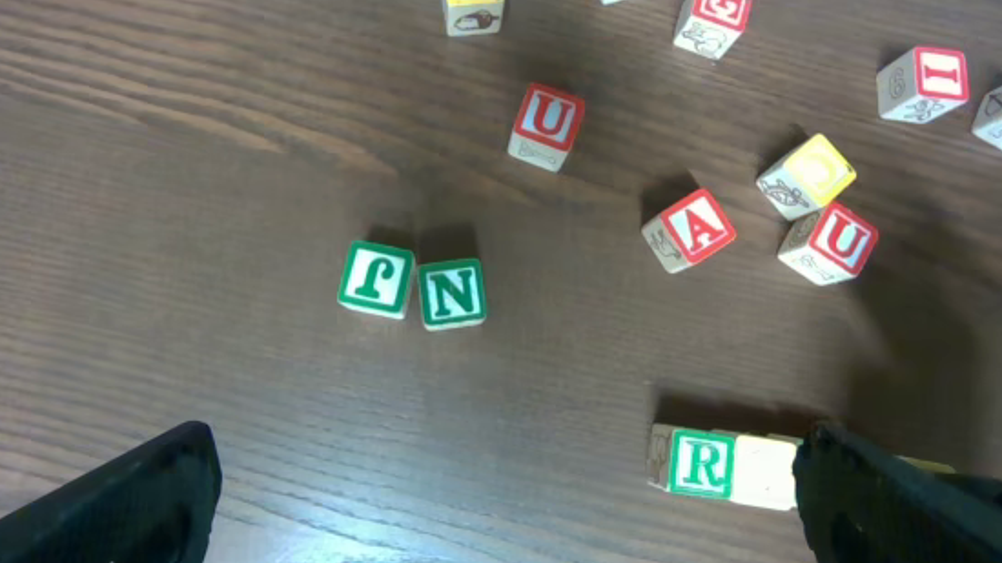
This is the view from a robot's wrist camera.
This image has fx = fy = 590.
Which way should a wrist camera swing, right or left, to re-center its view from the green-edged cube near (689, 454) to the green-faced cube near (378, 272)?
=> left
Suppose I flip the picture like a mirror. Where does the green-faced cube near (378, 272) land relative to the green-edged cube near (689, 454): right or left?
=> right
